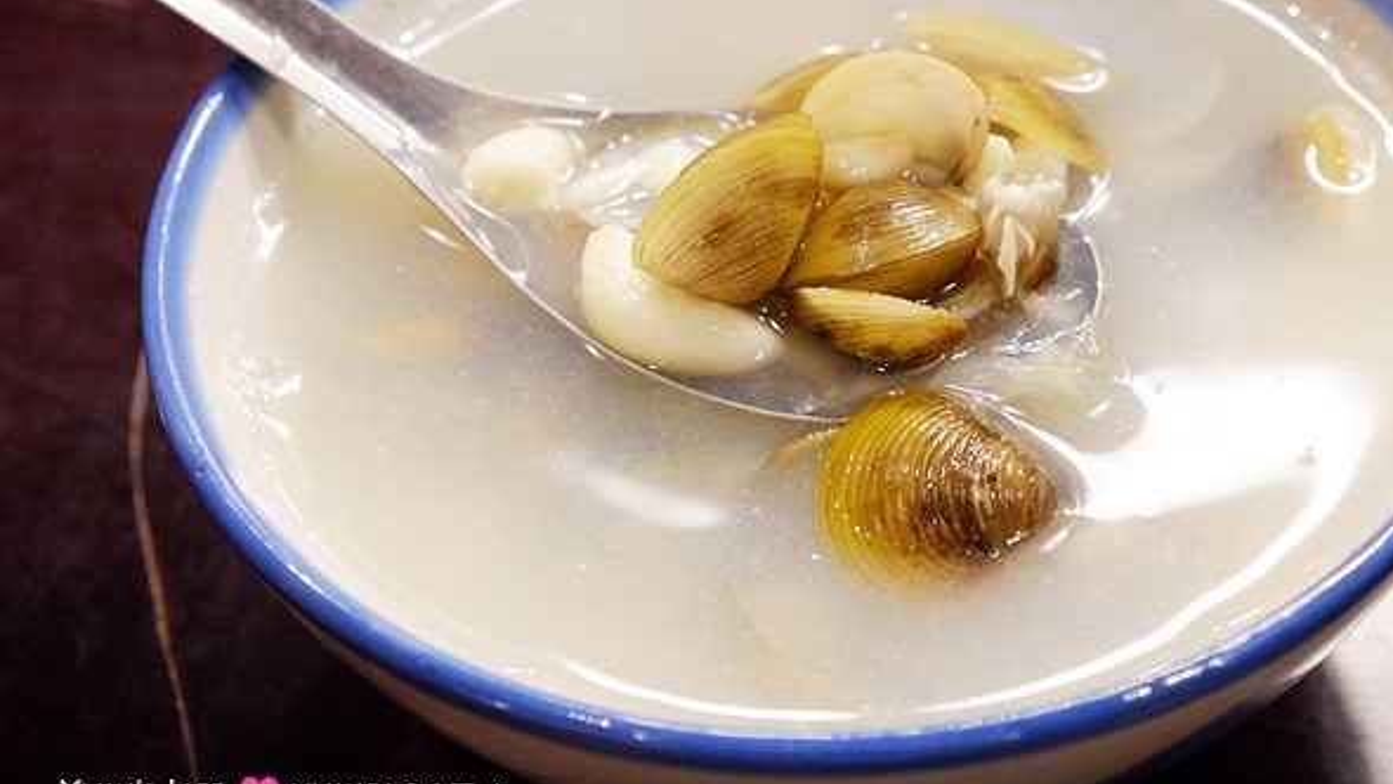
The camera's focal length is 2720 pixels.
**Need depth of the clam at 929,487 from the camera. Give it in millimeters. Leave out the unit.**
253

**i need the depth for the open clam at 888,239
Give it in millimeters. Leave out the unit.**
270

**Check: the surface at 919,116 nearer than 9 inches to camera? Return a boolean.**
False

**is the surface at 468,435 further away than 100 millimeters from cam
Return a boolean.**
True

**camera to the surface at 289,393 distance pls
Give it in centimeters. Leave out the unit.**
27.3

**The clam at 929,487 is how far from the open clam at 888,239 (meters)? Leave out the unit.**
0.029

